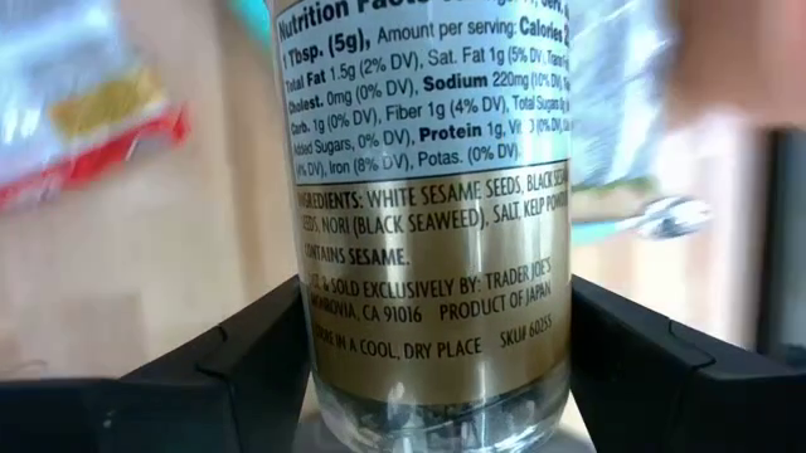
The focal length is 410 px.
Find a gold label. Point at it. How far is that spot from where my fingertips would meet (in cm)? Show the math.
Where the fingertips would meet: at (440, 293), depth ≈ 10.9 cm
Gold label: at (428, 214), depth ≈ 6.6 cm
Forward = object depth - fingertip depth = 6.6 - 10.9 = -4.3 cm
Right of the fingertips ≈ -0.6 cm
Down from the fingertips ≈ -2.0 cm
Distance = √(forward² + right² + down²) = √((-4.3)² + (-0.6)² + (-2.0)²) = 4.8 cm
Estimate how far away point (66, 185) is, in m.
0.144
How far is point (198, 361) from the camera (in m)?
0.062
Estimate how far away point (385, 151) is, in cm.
6.5
